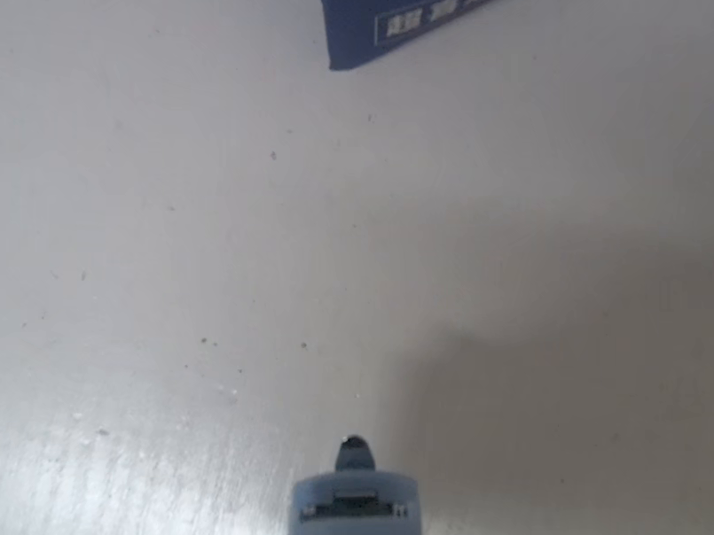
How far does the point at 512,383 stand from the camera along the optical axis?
14.9 cm

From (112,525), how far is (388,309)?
0.279ft

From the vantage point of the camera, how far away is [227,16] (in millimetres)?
148

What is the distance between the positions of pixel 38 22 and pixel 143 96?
0.103 ft

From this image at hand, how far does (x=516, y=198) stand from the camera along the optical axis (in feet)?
0.49

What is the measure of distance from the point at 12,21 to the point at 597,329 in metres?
0.16

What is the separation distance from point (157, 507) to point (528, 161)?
122 mm

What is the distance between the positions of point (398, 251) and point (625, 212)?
57 millimetres

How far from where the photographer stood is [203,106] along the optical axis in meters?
0.15

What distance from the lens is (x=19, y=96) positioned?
0.481 feet

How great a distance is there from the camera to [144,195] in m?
0.15

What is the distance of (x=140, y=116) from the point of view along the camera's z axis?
0.15 meters

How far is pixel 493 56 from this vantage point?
149 millimetres

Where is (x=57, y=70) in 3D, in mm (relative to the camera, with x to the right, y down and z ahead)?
(-75, -46, 147)

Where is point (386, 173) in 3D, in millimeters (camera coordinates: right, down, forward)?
(7, -22, 148)

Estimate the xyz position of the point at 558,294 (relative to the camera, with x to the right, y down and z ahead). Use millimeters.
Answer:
(50, 6, 149)

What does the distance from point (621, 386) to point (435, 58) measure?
0.09 m

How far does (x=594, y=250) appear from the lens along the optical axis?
14.9 centimetres
